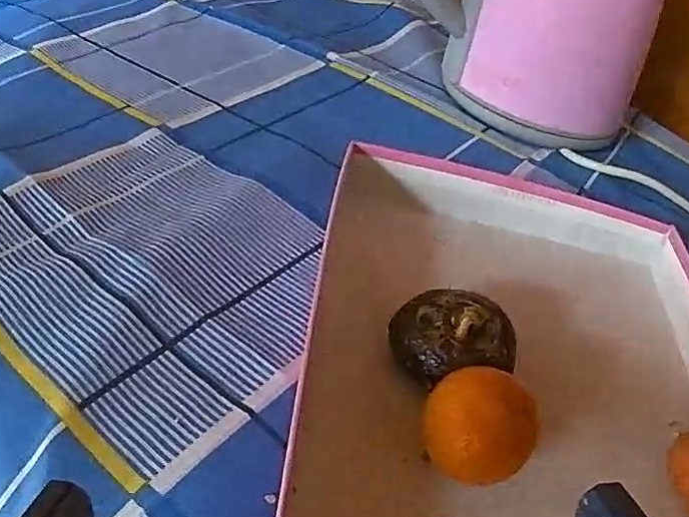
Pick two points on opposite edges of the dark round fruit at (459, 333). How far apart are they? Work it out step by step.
True span: about 4.7 cm
Edges: (390, 350), (511, 322)
Span in the image = sqrt((511 - 390)^2 + (350 - 322)^2) = 124 px
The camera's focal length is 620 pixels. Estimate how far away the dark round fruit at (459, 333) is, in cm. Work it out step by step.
Depth = focal length * true span / span in the image = 620 * 4.7 / 124 = 23.5 cm
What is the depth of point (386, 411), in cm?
21.7
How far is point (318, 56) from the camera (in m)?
0.437
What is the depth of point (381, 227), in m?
0.290
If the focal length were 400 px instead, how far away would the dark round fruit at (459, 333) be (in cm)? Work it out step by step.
Depth = focal length * true span / span in the image = 400 * 4.7 / 124 = 15.2 cm
